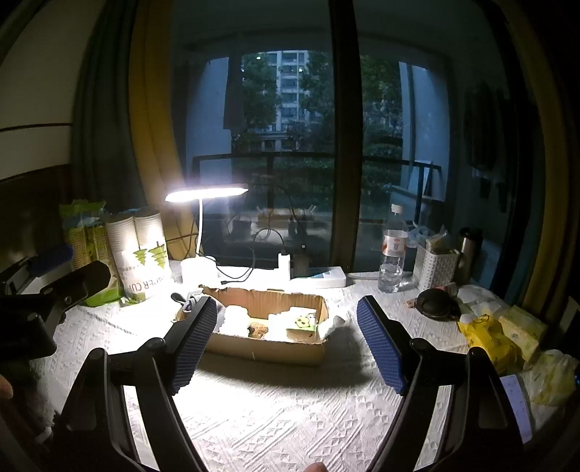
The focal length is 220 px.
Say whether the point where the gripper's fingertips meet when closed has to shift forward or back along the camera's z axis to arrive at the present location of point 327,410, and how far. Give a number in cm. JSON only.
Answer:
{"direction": "forward", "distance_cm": 11.2}

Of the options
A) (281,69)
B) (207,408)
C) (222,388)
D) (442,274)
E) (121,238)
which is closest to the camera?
(207,408)

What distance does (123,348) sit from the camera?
302mm

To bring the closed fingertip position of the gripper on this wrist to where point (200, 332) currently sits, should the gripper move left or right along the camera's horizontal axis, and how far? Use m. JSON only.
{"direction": "left", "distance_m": 0.041}

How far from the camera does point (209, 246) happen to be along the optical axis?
2.232 ft

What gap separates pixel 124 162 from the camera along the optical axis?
493 millimetres

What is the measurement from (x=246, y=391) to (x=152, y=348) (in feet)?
0.917

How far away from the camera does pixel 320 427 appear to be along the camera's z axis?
0.700 ft

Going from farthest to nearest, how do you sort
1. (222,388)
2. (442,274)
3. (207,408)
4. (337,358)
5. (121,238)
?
1. (442,274)
2. (121,238)
3. (337,358)
4. (222,388)
5. (207,408)

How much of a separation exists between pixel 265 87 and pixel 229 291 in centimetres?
59.2

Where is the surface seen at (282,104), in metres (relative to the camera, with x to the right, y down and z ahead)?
(-0.013, -0.406, 0.595)

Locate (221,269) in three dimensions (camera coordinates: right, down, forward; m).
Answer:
(-0.194, 0.094, 0.635)

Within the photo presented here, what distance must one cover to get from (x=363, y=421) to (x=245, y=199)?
634mm

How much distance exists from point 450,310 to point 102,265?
1.916 feet

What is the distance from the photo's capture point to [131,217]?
0.416m

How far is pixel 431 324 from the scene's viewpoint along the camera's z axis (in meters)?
0.384

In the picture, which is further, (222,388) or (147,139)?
(147,139)

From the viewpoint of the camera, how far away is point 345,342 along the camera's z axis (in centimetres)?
37.3

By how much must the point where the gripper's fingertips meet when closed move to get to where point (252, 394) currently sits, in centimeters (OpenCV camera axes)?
(-5.3, 19.6, 13.9)

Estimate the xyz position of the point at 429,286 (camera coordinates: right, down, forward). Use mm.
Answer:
(369, 127, 485)

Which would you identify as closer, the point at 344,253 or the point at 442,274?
the point at 442,274

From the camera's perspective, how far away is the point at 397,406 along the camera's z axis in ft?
0.738

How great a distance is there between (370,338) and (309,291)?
458 millimetres

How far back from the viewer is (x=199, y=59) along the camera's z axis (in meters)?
0.526

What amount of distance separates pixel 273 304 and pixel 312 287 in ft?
0.516

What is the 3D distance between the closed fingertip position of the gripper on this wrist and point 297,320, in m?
0.227

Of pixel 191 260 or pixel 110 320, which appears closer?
pixel 110 320
